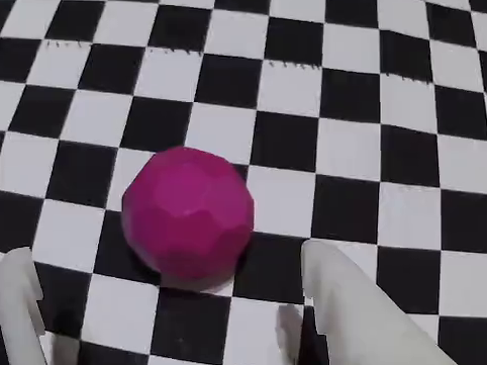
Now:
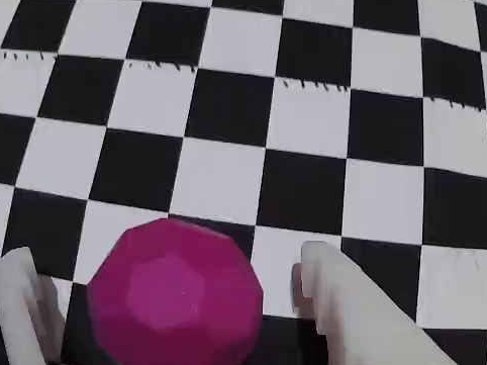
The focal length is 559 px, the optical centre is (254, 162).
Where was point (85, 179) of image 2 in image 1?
[116, 133]
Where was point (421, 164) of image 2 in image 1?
[378, 122]
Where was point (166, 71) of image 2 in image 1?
[178, 55]
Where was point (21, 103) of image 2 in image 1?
[63, 79]
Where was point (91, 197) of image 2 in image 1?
[121, 145]
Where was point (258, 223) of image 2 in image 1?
[251, 163]
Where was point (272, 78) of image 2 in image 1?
[261, 60]
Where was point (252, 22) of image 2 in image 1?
[245, 19]
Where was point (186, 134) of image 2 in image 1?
[195, 100]
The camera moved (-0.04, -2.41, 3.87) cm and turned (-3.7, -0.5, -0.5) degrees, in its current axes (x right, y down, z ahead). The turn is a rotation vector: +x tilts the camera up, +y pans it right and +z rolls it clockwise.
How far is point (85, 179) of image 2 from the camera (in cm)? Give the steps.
Same point in image 1: (116, 133)
Lens distortion: too large to triangulate
Depth ≈ 12.9 cm
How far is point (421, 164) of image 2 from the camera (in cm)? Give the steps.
Same point in image 1: (378, 122)
Lens distortion: too large to triangulate
Depth ≈ 13.4 cm
